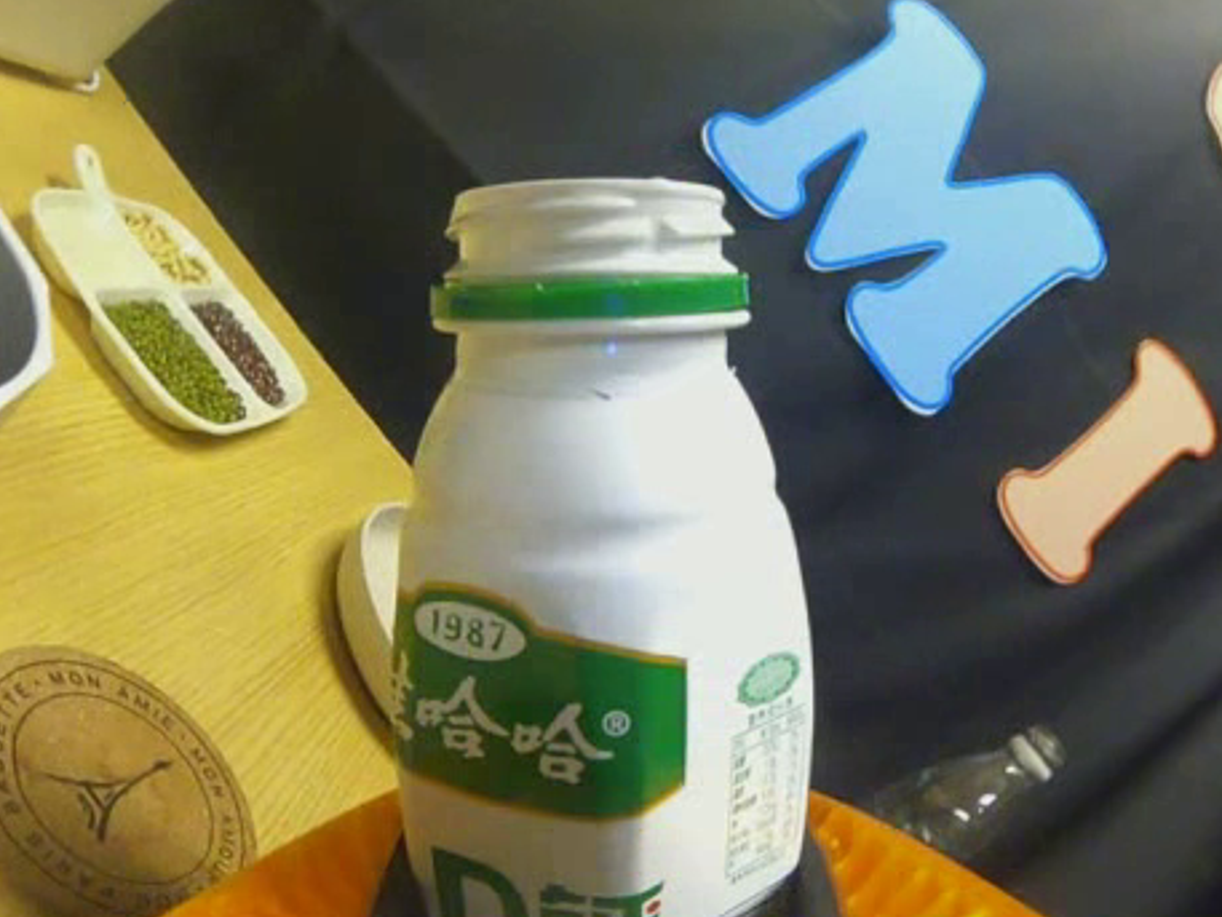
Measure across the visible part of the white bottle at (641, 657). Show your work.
Actual size ≈ 5.1 cm
Opposite edges: (394, 675), (808, 645)
Size in pixels = sqrt((808 - 394)^2 + (675 - 645)^2) = 415 px
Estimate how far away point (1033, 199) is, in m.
0.803
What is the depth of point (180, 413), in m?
0.339
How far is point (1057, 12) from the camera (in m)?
0.769
